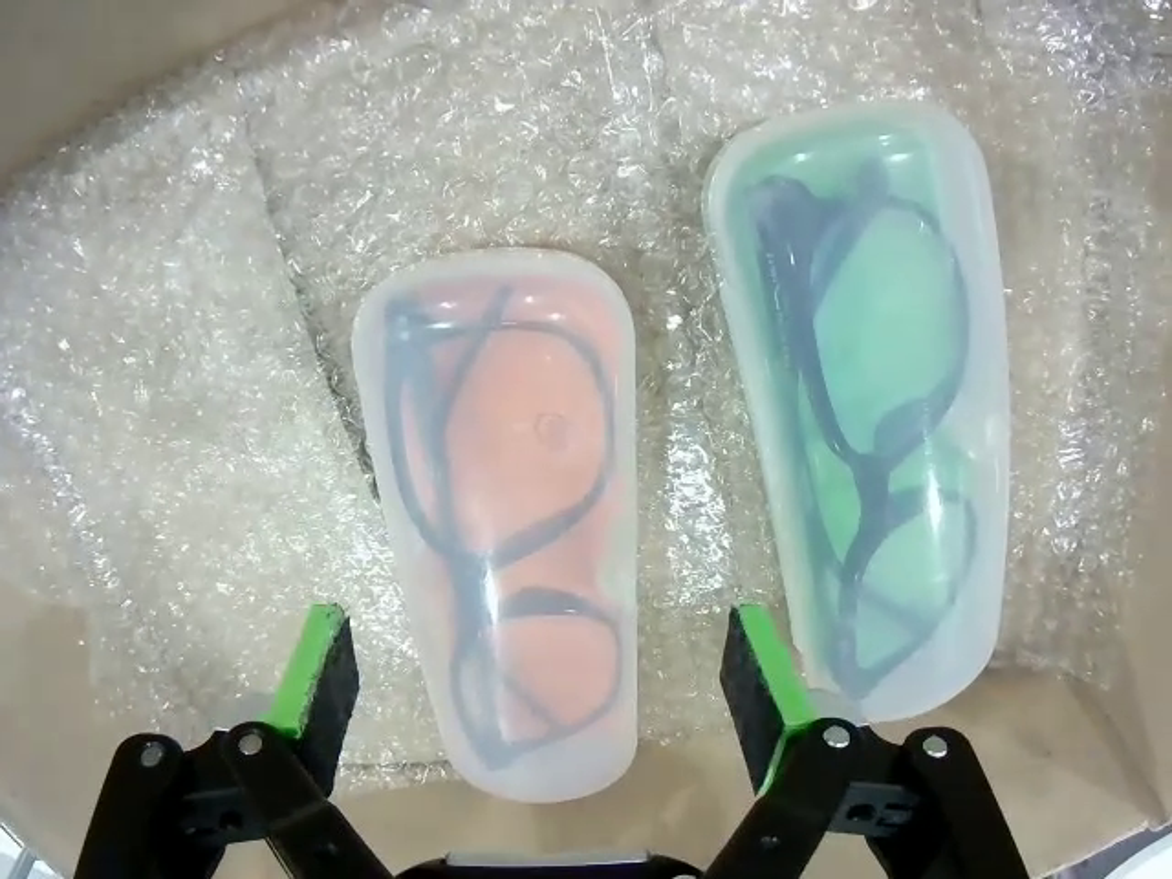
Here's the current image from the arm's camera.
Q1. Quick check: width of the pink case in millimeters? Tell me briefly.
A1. The width across the pink case works out to 66 mm.

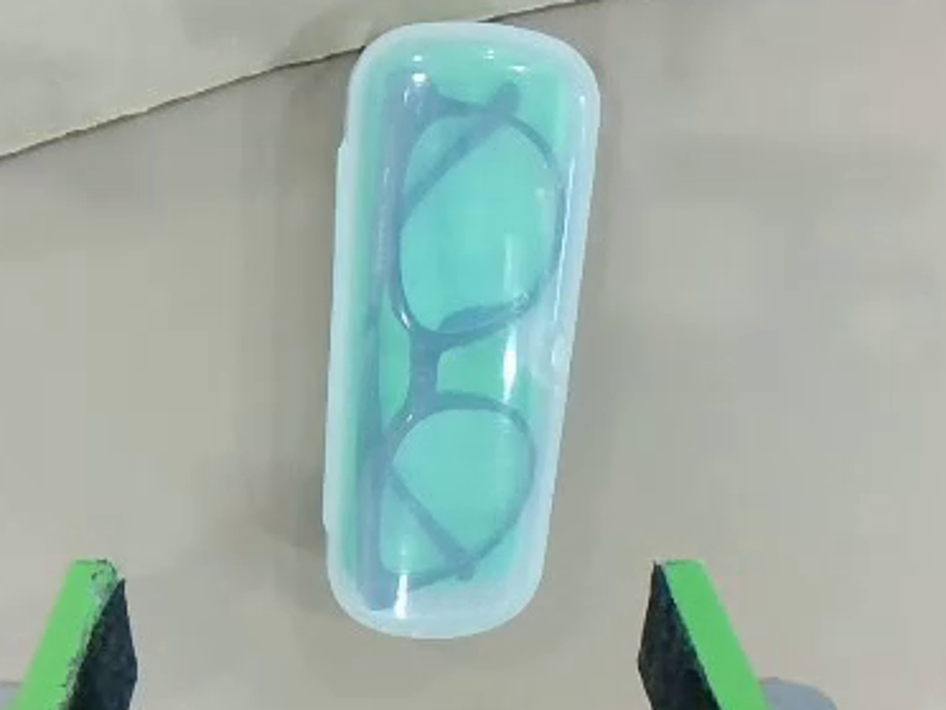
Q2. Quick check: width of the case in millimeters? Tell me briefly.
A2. The width across the case works out to 61 mm.

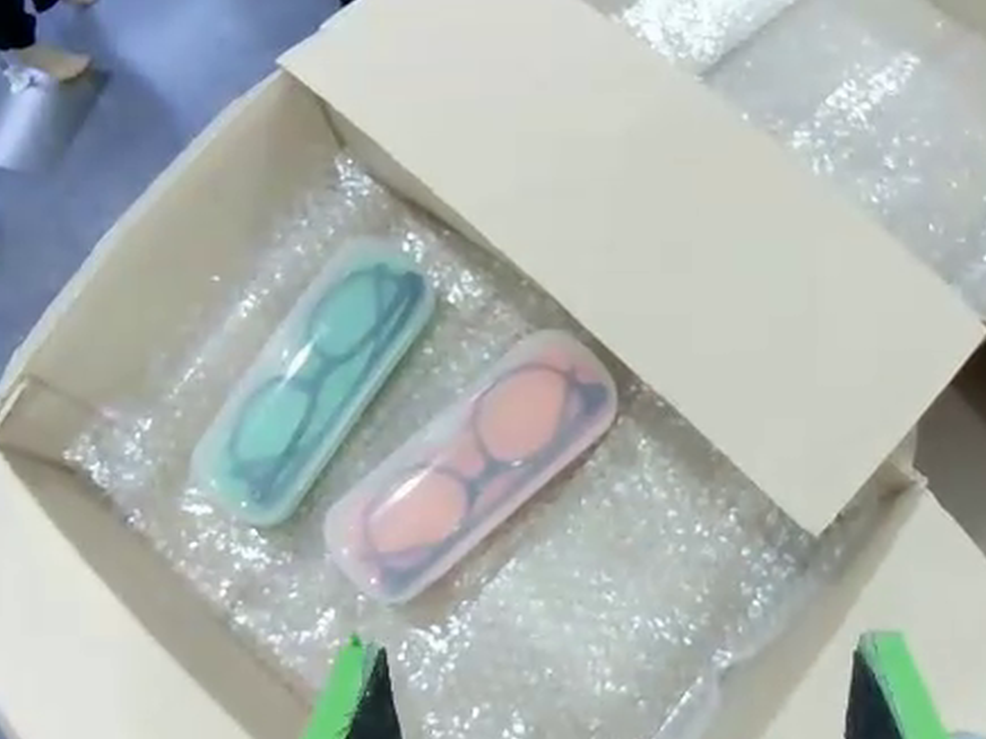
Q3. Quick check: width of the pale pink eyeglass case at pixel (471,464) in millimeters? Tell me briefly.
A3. The width across the pale pink eyeglass case at pixel (471,464) works out to 67 mm.

